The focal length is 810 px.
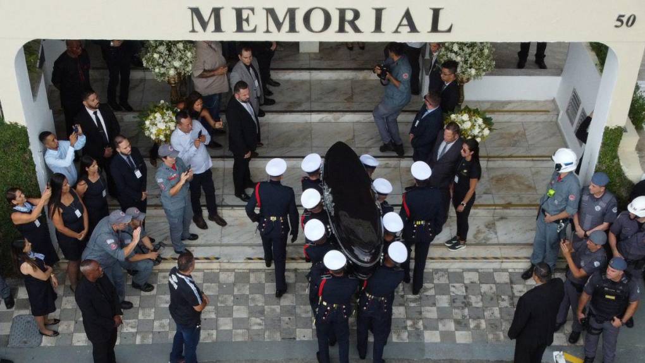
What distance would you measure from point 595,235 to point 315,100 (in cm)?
464

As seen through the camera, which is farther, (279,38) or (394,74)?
(394,74)

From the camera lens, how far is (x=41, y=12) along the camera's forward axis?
7.85 m

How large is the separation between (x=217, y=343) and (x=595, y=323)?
13.2ft

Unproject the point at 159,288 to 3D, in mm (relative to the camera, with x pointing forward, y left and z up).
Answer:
(9438, 1903, -1248)

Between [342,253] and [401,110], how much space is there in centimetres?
355

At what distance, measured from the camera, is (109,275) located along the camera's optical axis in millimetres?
8852

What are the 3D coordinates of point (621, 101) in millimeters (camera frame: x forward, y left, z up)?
(8773, -3240, 866)

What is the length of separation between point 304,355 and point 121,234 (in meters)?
2.36

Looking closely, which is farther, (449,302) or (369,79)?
(369,79)

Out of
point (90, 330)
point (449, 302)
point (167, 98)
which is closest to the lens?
point (90, 330)

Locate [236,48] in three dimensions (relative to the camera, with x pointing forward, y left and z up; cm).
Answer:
(1170, 125, 192)

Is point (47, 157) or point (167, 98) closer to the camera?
point (47, 157)

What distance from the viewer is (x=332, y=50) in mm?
12195

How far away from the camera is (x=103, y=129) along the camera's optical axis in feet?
31.0

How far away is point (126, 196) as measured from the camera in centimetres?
923

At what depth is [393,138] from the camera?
423 inches

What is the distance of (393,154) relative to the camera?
10.8 meters

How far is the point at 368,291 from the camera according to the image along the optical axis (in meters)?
7.99

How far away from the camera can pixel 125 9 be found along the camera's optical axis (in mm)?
7859

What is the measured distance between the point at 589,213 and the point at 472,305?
1677 millimetres

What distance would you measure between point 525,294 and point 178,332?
3.50 metres

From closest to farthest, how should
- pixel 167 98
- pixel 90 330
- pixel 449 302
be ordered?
pixel 90 330, pixel 449 302, pixel 167 98
